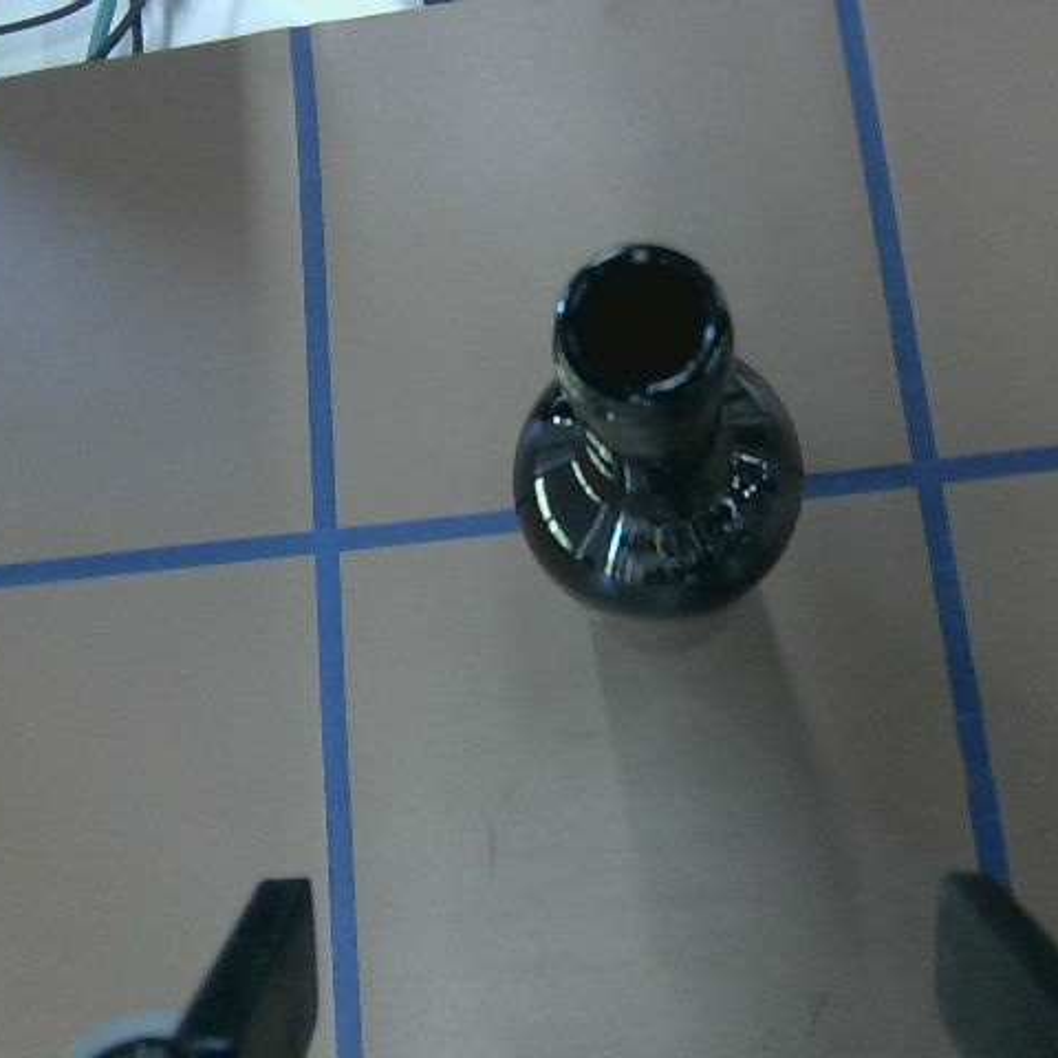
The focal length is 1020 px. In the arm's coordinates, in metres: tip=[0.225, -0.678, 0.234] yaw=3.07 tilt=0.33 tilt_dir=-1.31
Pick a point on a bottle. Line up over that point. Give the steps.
Bottle: at (657, 463)
Where the gripper would land: (642, 807)
Offset right in the image: about 0.009 m
Offset up in the image: about 0.077 m
Image right, in the arm's axes = (cos(yaw), sin(yaw)) = (cos(3.07), sin(3.07)) = (-0.997, 0.072)
Image up, in the arm's axes = (-sin(yaw), cos(yaw)) = (-0.072, -0.997)
Move = offset right * image right + offset up * image up = 0.009 * (-0.997, 0.072) + 0.077 * (-0.072, -0.997) = (-0.015, -0.076) m
New position = tip + move = (0.225, -0.678) + (-0.015, -0.076) = (0.210, -0.754) m
Length of the move = sqrt((-0.015)^2 + (-0.076)^2) = 0.077 m
Lined up before moving (within 0.02 m)? 0.077 >= 0.02, so no
